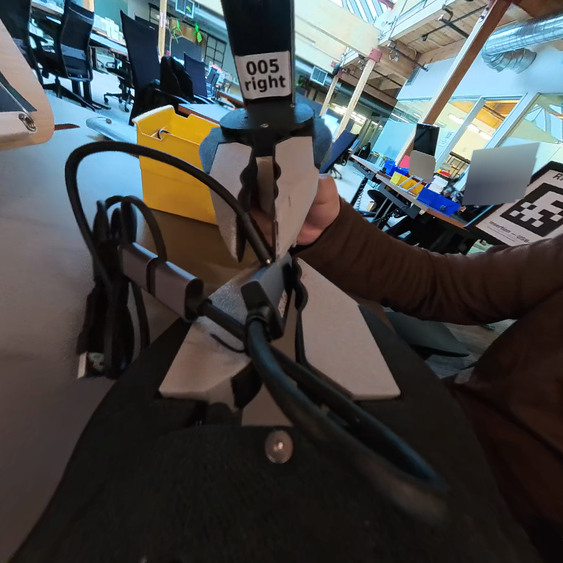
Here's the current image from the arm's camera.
Seen from the camera, the slim grey hub @ (265, 283) lies at a depth of 9 cm.
Checking the point at (553, 66) against the brown sleeve @ (426, 274), the farther from the camera turns out to be the point at (553, 66).
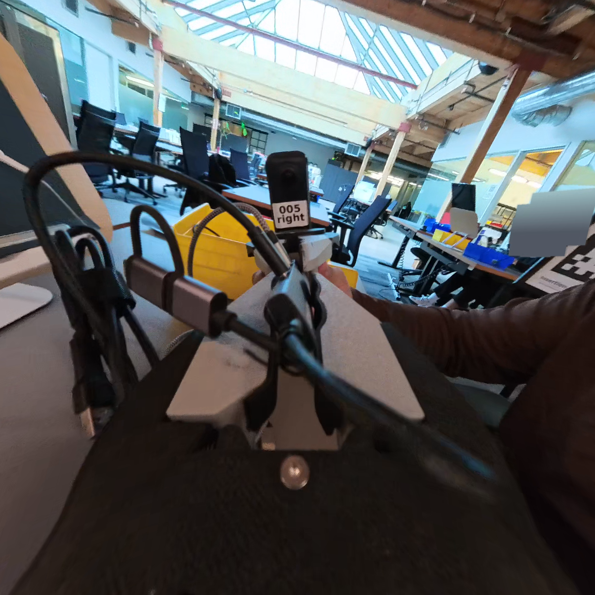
Seen from the camera, the grey metallic hub @ (180, 289) lies at a depth of 9 cm.
Checking the yellow bin @ (212, 248) against the point at (464, 36), the farther from the camera turns out to be the point at (464, 36).
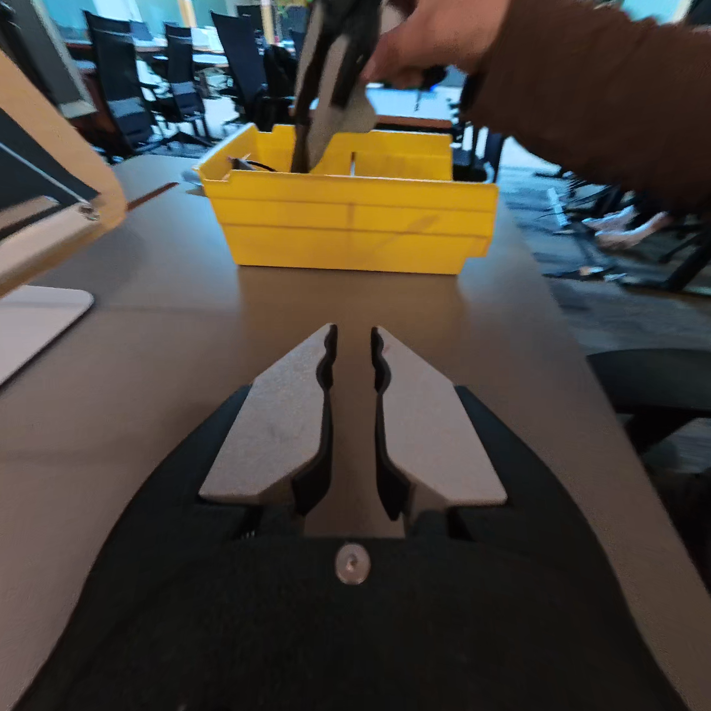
Seen from the camera, the bin @ (354, 227) lies at a depth of 31 cm.
Checking the table @ (134, 346) against the point at (643, 473), the farther from the camera turns out to be the table @ (134, 346).
